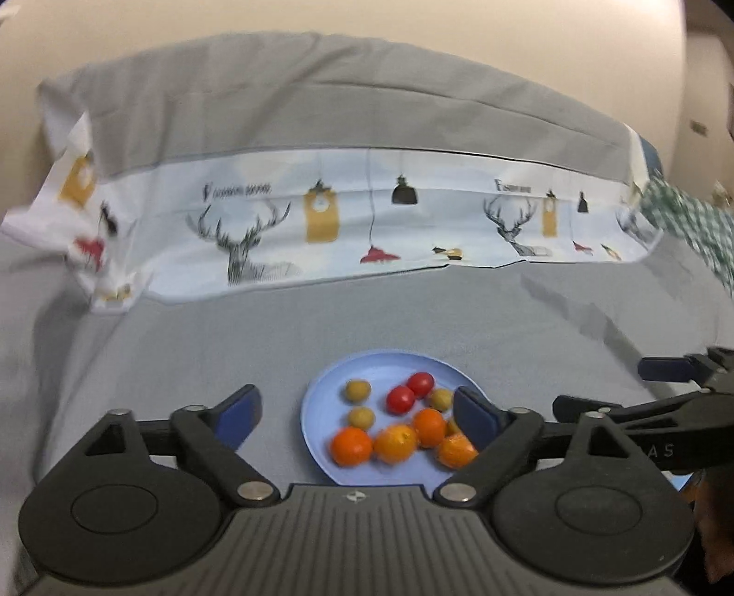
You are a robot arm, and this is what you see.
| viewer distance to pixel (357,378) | 39 centimeters |
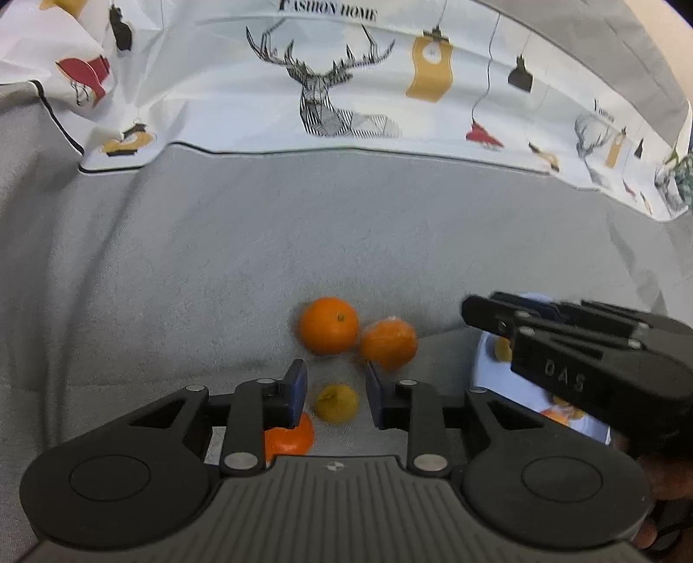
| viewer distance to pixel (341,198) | 29 centimeters |
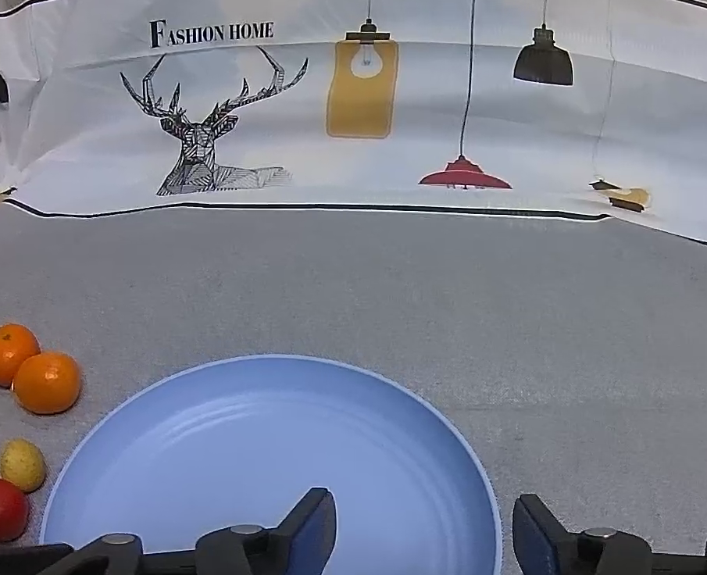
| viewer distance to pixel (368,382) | 29 centimeters |
